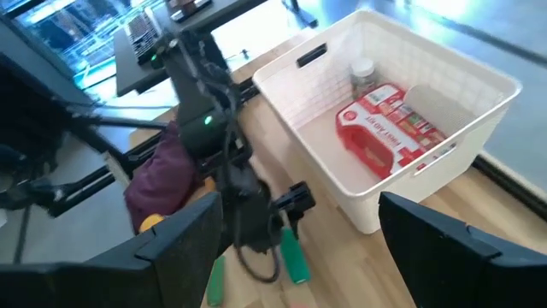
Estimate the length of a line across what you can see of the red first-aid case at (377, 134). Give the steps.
True size ~ 14.9 cm
Edge pixels: (353, 152), (412, 110)
Apparent size = sqrt((412 - 353)**2 + (152 - 110)**2) = 72 px
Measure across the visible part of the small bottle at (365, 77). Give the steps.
True size ~ 6.0 cm
Edge pixels: (350, 79), (376, 76)
Apparent size = sqrt((376 - 350)**2 + (79 - 76)**2) = 26 px
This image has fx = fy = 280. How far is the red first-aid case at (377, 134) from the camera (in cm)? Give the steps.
Depth = focal length * true size / apparent size = 280 * 14.9 / 72 = 57.9 cm
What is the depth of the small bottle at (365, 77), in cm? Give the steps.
Depth = focal length * true size / apparent size = 280 * 6.0 / 26 = 64.6 cm
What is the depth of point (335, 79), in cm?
70.5
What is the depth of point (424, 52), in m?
0.517
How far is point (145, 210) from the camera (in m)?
0.702
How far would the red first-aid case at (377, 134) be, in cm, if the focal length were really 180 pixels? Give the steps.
Depth = focal length * true size / apparent size = 180 * 14.9 / 72 = 37.2 cm
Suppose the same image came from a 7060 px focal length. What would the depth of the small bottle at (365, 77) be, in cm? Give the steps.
Depth = focal length * true size / apparent size = 7060 * 6.0 / 26 = 1629.2 cm
